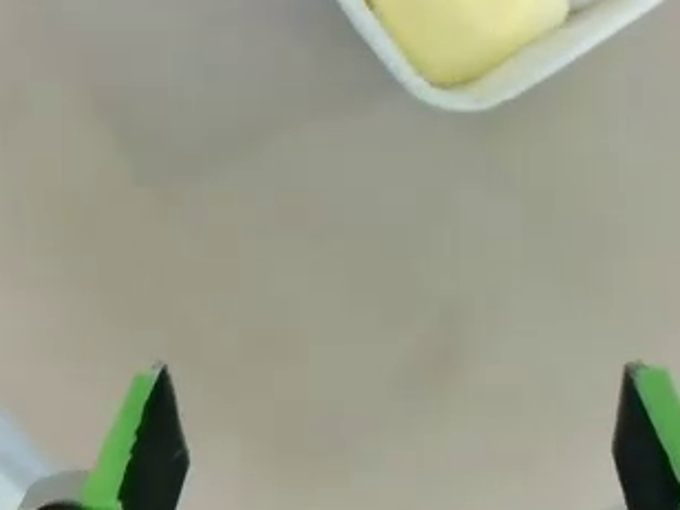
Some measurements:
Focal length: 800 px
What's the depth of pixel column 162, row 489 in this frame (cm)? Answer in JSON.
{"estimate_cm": 13.2}
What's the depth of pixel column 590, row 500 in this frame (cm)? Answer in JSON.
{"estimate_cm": 51.9}
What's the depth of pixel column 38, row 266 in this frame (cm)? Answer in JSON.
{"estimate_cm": 45.9}
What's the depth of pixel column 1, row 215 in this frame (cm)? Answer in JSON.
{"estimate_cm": 44.9}
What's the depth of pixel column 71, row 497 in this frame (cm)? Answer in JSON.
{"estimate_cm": 11.0}
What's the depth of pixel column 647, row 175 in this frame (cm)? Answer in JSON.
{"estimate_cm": 44.1}
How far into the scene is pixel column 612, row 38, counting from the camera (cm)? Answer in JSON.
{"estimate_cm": 41.5}
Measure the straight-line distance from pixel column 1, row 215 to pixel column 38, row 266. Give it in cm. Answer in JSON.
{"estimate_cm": 3.8}
